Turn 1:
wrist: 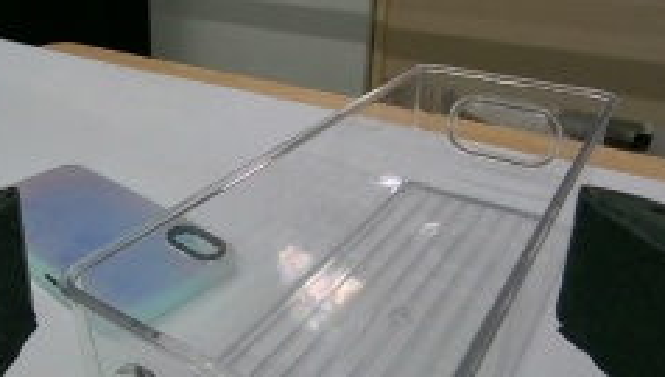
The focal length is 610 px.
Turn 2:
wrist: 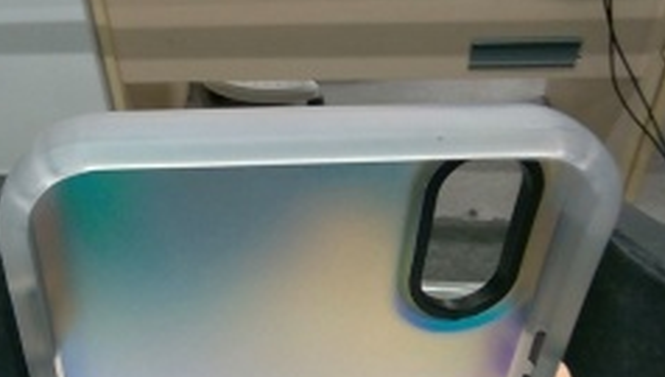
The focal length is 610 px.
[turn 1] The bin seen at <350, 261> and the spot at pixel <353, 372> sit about 76 mm from each other.
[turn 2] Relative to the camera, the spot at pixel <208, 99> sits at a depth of 1962 mm.
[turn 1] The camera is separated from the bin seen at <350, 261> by 299 mm.
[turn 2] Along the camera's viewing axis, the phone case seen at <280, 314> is 79 mm out.
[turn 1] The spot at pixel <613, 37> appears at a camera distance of 1349 mm.
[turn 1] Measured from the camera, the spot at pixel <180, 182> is 363 mm away.
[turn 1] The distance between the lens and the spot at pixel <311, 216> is 275 mm.
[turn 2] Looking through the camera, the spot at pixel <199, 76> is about 1370 mm away.
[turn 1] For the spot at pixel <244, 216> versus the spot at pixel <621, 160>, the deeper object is the spot at pixel <621, 160>.
